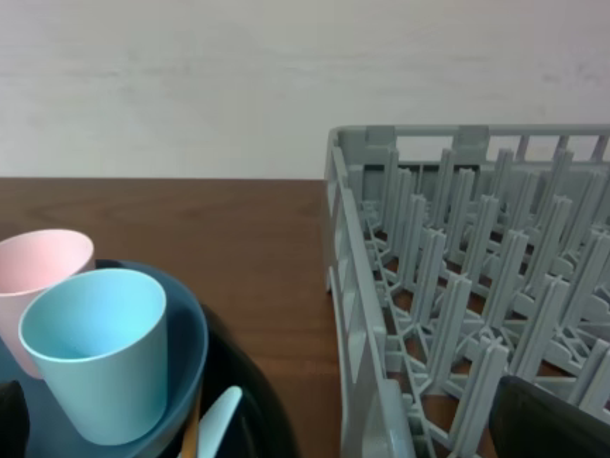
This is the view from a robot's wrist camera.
> Which way could the pinkish cup at 35,258 slide in the image and risk hitting the chopstick at 189,438, left or right?
Right.
> If the chopstick at 189,438 were pulled directly toward the pinkish cup at 35,258, would it move to the right or left in the image?
Left.
> If you read the image row by row starting at the top edge, which of the chopstick at 189,438 or the pinkish cup at 35,258 comes up first?
The pinkish cup.
> If you read the image row by row starting at the top edge, which of the pinkish cup at 35,258 or the chopstick at 189,438 comes up first?
The pinkish cup.
